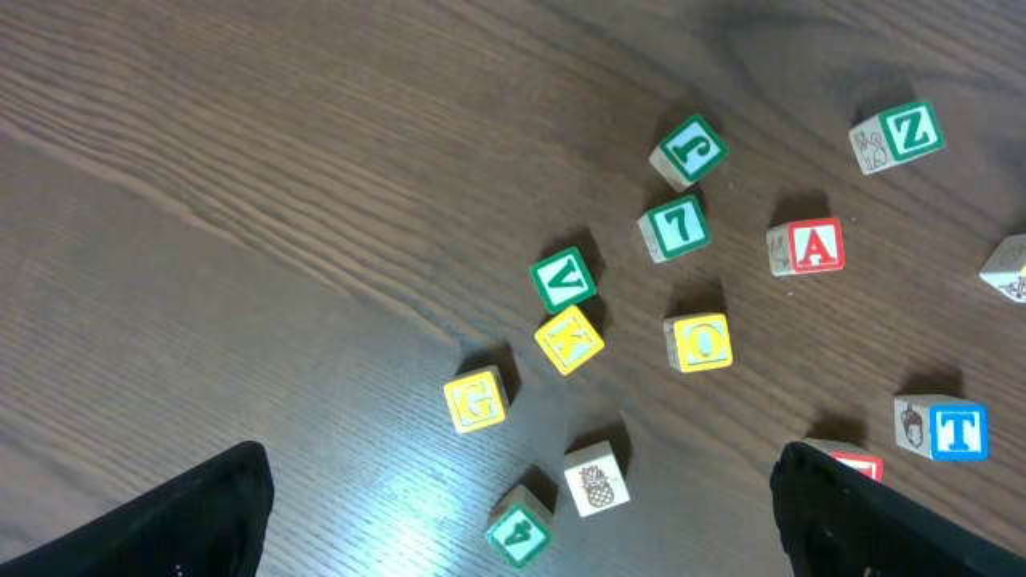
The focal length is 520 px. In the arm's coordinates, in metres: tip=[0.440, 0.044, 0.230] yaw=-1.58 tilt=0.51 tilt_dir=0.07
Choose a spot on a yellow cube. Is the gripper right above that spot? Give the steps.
Yellow cube: at (571, 343)
Spot straight below the gripper: (529, 361)
Error right in the image ≈ 0.024 m
Error up in the image ≈ 0.013 m
Image right, in the arm's axes = (cos(yaw), sin(yaw)) = (cos(-1.58), sin(-1.58)) = (-0.009, -1.000)
Image up, in the arm's axes = (-sin(yaw), cos(yaw)) = (1.000, -0.009)
Move = error right × image right + error up × image up = 0.024 × (-0.009, -1.000) + 0.013 × (1.000, -0.009) = (0.013, -0.024) m
Goal = tip + move = (0.440, 0.044) + (0.013, -0.024) = (0.453, 0.020) m
Length of the move = √(0.013² + (-0.024)²) = 0.027 m
Lined up (within 0.02 m)? 0.027 ≥ 0.02, so no
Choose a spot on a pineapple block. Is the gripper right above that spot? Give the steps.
Pineapple block: at (593, 473)
Spot straight below the gripper: (529, 361)
Error right in the image ≈ 0.038 m
Error up in the image ≈ -0.061 m
Image right, in the arm's axes = (cos(yaw), sin(yaw)) = (cos(-1.58), sin(-1.58)) = (-0.009, -1.000)
Image up, in the arm's axes = (-sin(yaw), cos(yaw)) = (1.000, -0.009)
Move = error right × image right + error up × image up = 0.038 × (-0.009, -1.000) + (-0.061) × (1.000, -0.009) = (-0.061, -0.037) m
Goal = tip + move = (0.440, 0.044) + (-0.061, -0.037) = (0.379, 0.007) m
Length of the move = √((-0.061)² + (-0.037)²) = 0.071 m
Lined up (within 0.02 m)? 0.071 ≥ 0.02, so no
